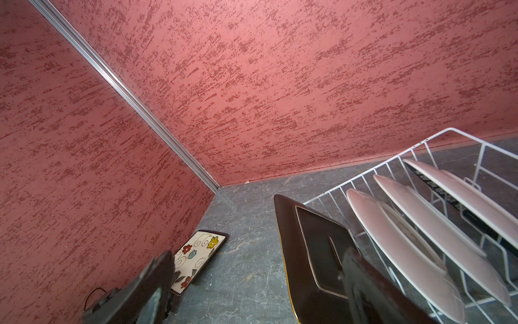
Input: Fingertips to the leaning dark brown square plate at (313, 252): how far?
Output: Approximately 216 millimeters
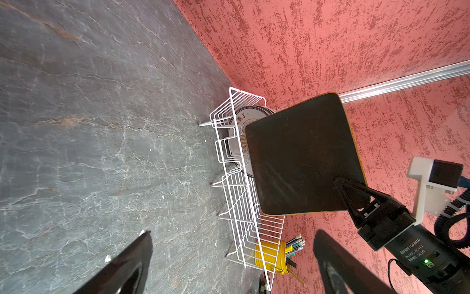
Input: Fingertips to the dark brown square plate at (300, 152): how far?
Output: Approximately 297 millimeters
